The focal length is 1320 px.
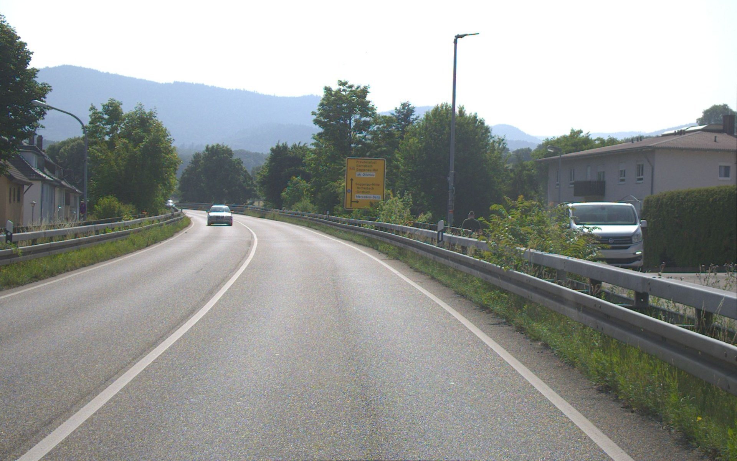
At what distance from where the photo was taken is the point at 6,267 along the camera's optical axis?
82.5 ft

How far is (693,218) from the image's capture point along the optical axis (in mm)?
51937

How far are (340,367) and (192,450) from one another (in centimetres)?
415

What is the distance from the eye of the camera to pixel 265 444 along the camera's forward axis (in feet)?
27.2

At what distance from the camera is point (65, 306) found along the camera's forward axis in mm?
19586

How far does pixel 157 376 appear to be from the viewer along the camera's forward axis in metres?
11.5

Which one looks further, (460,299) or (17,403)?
(460,299)

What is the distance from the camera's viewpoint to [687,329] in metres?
9.93

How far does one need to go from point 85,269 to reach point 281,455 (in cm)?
2331

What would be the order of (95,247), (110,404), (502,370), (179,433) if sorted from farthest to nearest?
(95,247) → (502,370) → (110,404) → (179,433)

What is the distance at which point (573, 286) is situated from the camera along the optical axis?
1575cm

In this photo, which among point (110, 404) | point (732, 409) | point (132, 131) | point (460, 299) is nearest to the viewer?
point (732, 409)

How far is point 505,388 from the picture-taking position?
10936 millimetres

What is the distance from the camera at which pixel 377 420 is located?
30.3ft

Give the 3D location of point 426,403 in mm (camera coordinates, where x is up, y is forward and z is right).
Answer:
(-1346, 10034, 459)

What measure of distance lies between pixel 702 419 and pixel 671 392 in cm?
105

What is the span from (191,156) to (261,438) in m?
66.9

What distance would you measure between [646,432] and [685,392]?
45 cm

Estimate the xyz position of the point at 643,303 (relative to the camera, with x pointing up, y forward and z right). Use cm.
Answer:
(-71, 1215, 256)

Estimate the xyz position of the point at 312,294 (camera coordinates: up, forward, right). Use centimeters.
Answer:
(-114, 2222, -91)

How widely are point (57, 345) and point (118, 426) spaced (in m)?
5.35

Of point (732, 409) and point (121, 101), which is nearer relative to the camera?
point (732, 409)
